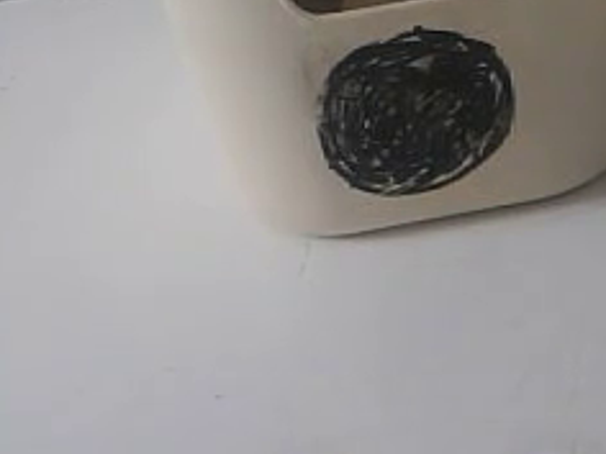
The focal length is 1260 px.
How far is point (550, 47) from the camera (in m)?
0.429
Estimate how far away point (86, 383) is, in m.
0.428
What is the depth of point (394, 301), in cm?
44.2
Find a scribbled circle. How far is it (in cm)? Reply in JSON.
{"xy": [417, 103], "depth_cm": 43.3}
